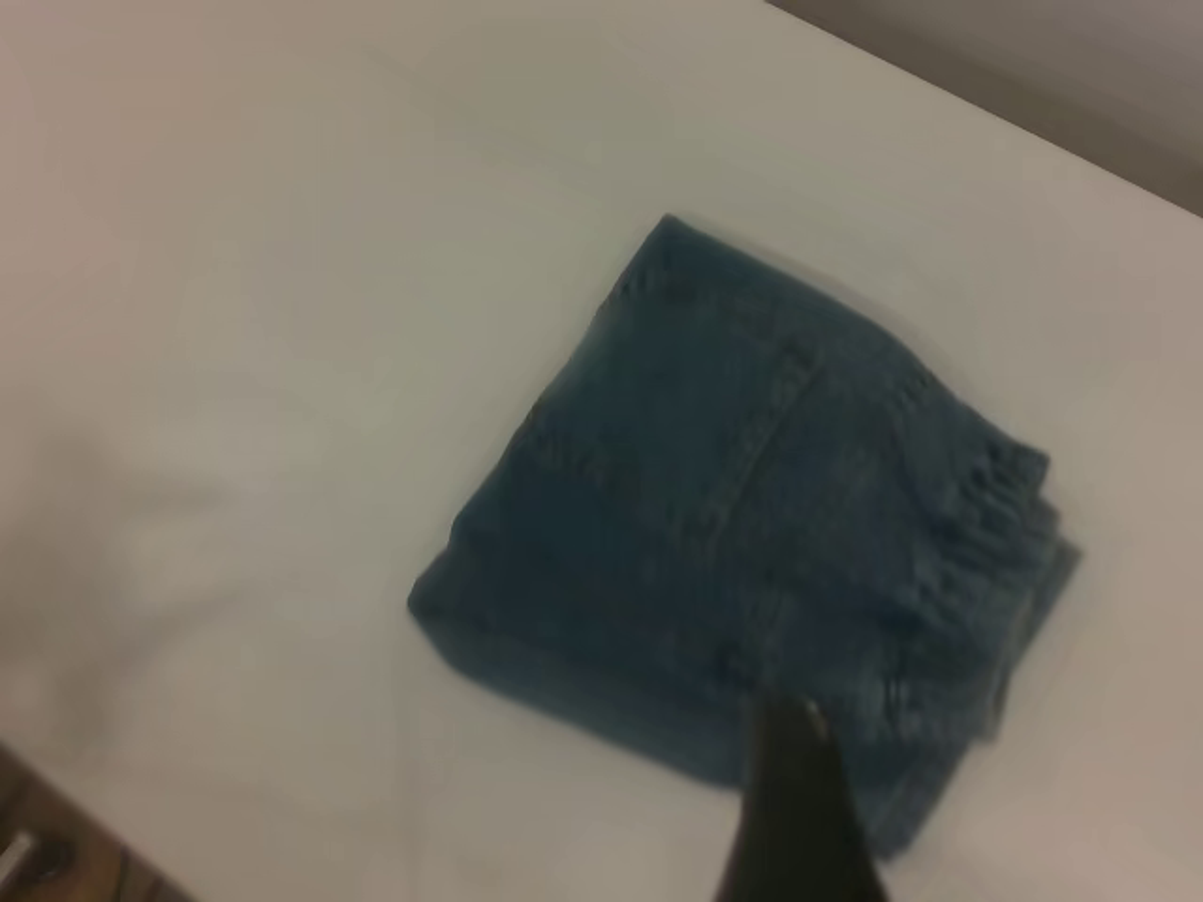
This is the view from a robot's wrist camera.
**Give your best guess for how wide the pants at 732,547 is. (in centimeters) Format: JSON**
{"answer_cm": 26.8}

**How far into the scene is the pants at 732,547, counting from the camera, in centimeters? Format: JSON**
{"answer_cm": 55.9}

